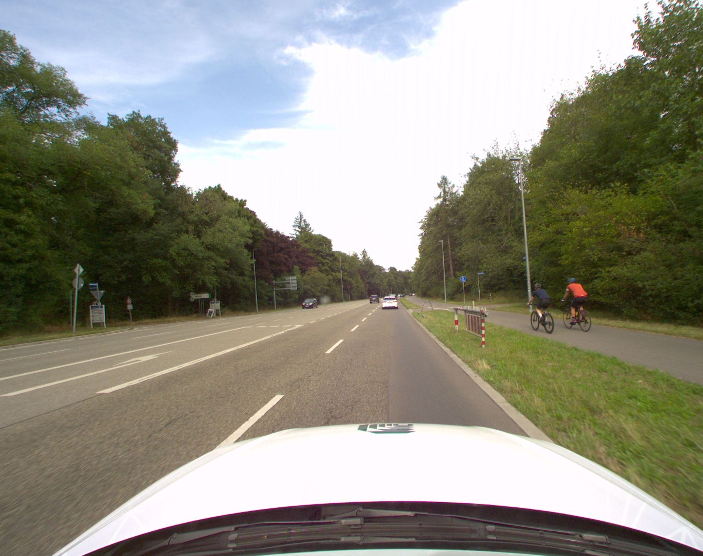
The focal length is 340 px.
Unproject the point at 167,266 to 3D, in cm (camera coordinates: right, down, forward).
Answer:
(-1739, -97, 3434)

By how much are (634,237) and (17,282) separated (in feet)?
97.8

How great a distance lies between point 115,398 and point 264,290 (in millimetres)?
50726

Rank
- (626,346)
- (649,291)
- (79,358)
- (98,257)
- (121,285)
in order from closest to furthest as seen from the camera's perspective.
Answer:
(626,346)
(649,291)
(79,358)
(98,257)
(121,285)

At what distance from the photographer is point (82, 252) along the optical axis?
35.0m

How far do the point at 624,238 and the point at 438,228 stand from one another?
148 ft

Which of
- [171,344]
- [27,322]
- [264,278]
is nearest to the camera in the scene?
[171,344]

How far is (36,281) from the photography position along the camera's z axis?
21.6 metres

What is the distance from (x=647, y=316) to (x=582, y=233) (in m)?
4.22

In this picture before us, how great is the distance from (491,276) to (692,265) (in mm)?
31825

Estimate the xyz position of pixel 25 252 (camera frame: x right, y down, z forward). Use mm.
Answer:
(-17559, -1279, 20231)

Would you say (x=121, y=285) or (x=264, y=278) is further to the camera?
(x=264, y=278)

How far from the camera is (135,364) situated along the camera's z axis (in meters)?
9.17

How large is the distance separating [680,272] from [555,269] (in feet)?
28.0

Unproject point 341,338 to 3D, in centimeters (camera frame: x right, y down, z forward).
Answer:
(-32, 228, 1285)

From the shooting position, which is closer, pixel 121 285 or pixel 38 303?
pixel 38 303

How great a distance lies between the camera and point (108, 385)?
270 inches

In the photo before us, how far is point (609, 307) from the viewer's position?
45.8 feet

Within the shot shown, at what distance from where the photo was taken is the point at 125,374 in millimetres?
7868

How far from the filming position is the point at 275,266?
2365 inches

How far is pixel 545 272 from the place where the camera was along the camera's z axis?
721 inches

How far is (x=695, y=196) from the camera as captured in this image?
1152cm

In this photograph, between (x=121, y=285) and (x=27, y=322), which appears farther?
(x=121, y=285)
